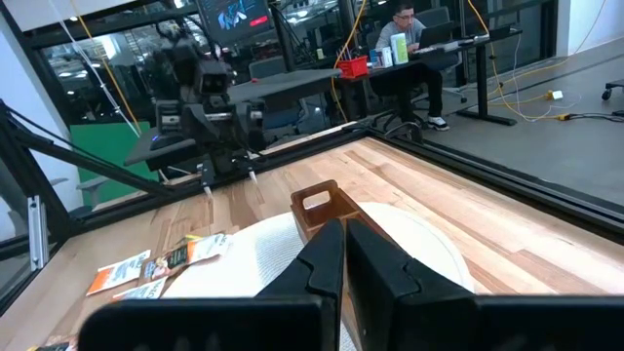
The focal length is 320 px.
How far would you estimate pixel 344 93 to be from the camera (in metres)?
2.993

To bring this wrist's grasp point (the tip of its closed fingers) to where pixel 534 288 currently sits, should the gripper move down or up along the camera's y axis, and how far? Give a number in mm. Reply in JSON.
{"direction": "down", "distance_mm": 84}

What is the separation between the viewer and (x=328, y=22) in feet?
11.900

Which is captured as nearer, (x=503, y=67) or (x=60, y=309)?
(x=60, y=309)

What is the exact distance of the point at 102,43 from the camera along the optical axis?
3.274 metres

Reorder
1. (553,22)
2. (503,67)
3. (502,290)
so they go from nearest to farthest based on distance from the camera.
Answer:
(502,290) < (503,67) < (553,22)

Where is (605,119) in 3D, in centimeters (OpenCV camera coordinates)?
(243.8, -48.7, 264.4)

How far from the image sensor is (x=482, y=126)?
10.556 feet

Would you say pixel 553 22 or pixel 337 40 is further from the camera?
pixel 553 22

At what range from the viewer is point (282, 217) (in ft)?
1.741

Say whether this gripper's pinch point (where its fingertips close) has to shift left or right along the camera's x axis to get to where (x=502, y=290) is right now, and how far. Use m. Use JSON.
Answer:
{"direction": "right", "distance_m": 0.164}

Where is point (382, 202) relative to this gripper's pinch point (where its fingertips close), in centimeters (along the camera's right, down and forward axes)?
(9.3, 2.2, 39.4)

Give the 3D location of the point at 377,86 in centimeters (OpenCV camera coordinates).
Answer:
(56.0, -84.7, 294.6)

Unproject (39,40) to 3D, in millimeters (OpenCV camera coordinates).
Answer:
(-2773, -1358, 3108)

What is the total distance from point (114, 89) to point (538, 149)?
411.8 centimetres

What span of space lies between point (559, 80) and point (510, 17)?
119.8cm

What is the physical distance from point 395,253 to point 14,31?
14.177ft

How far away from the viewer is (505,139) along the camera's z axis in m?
2.781

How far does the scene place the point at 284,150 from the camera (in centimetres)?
83.8

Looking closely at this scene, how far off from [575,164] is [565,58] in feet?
12.011

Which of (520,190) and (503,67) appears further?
(503,67)

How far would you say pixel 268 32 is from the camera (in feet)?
3.647

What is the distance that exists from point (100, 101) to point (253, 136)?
365.6 cm

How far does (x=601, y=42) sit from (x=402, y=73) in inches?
158.17

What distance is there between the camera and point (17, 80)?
2.790m

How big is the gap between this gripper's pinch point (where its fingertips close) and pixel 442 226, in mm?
338

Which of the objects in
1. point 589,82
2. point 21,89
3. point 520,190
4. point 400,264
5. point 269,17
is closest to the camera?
point 400,264
